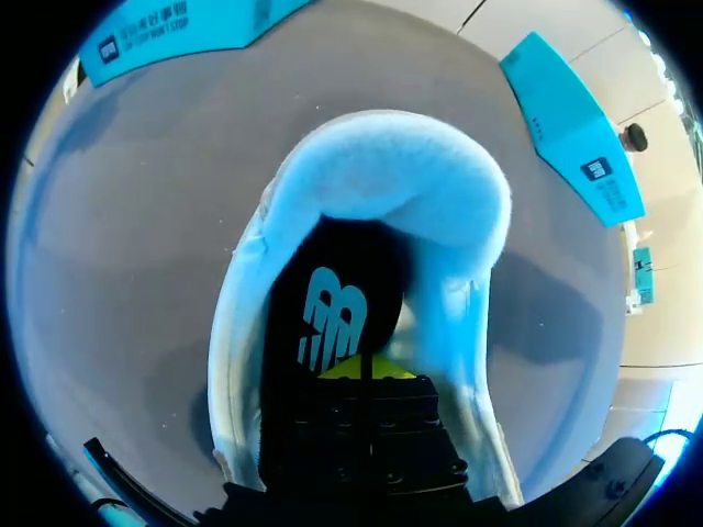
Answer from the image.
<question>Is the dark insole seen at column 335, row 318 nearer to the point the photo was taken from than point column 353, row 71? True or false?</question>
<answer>True</answer>
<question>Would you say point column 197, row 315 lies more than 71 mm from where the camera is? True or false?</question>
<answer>True</answer>
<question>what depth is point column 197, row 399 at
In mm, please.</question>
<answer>Roughly 104 mm</answer>
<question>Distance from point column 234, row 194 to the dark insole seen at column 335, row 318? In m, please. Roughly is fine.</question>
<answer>Roughly 0.10 m</answer>
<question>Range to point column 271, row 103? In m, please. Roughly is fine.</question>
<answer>Roughly 0.14 m</answer>
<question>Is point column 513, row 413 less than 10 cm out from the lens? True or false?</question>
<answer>False</answer>
